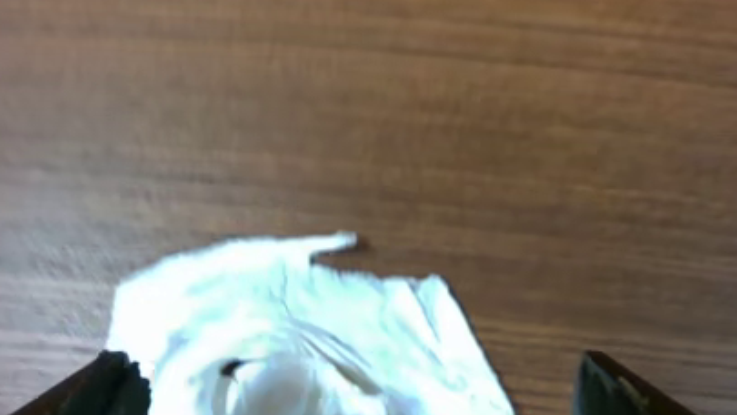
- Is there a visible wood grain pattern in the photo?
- Yes, a wood grain pattern is visible.
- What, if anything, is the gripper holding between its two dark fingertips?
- The gripper does not appear to be holding anything.
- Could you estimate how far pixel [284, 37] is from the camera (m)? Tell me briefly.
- The camera depth at pixel [284, 37] is 0.16 m.
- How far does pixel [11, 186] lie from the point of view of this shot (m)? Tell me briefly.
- Pixel [11, 186] appears at a camera distance of 0.15 m.
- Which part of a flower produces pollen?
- The anther
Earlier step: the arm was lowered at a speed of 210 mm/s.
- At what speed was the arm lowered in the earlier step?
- The arm was lowered at 210 mm/s.
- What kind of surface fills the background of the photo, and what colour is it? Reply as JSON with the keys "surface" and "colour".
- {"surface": "wood", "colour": "brown"}
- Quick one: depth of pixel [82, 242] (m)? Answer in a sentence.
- From where the picture was taken, pixel [82, 242] is about 0.15 m away.
